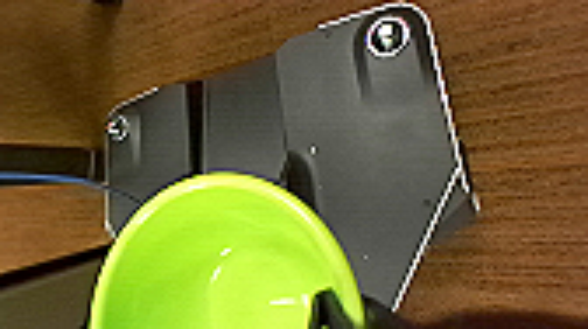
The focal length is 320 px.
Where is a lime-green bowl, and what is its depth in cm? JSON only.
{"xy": [218, 257], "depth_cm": 16.9}
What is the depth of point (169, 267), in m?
0.16
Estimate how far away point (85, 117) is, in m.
1.01
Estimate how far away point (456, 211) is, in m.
0.40
